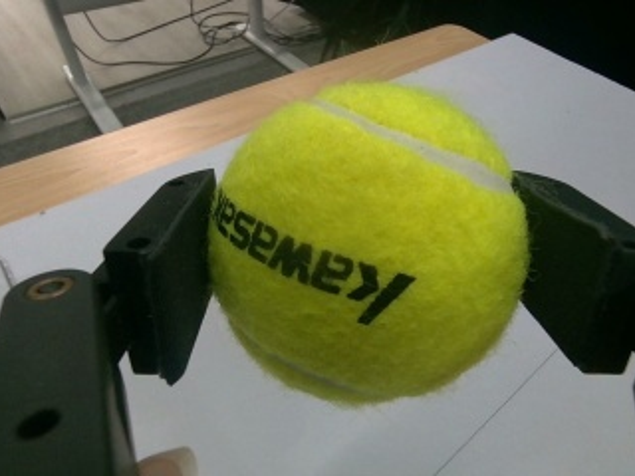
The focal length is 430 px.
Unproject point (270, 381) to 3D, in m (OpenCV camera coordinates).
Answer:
(-0.026, 0.080, 0.240)

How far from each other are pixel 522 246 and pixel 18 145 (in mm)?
1734

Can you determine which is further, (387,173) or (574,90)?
(574,90)

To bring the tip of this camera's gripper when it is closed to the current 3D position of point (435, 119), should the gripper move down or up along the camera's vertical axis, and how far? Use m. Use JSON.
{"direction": "up", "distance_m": 0.019}

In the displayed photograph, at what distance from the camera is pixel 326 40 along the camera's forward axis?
6.750 ft

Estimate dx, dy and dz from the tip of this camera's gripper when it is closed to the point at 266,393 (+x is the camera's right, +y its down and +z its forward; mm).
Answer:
(-36, 89, 128)

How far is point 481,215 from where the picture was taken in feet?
0.27

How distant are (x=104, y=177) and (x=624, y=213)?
0.45m

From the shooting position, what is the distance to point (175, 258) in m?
0.08

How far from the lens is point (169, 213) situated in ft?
0.29

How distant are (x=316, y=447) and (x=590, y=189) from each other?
12.70 inches

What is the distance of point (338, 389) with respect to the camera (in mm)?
93

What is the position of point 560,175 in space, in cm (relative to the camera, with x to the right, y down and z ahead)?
(22.0, -5.7, 38.1)

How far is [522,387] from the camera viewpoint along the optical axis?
9.66 inches

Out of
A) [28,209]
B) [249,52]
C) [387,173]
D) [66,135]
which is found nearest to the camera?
[387,173]

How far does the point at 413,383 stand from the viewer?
0.09m

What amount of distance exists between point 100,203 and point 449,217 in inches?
12.58

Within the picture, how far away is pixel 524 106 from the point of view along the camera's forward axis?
1.500 feet

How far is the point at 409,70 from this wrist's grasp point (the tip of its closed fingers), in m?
0.50

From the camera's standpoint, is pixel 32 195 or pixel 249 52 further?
pixel 249 52

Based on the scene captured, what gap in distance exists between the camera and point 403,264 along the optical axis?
0.256 feet

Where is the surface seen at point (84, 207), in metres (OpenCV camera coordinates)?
(-0.176, -0.023, 0.331)

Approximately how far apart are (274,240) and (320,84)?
1.524 ft

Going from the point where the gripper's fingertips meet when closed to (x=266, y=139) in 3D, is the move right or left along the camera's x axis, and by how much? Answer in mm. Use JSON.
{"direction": "left", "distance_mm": 19}

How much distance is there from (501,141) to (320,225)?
1.270 feet

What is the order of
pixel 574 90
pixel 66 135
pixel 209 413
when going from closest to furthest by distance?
1. pixel 209 413
2. pixel 574 90
3. pixel 66 135
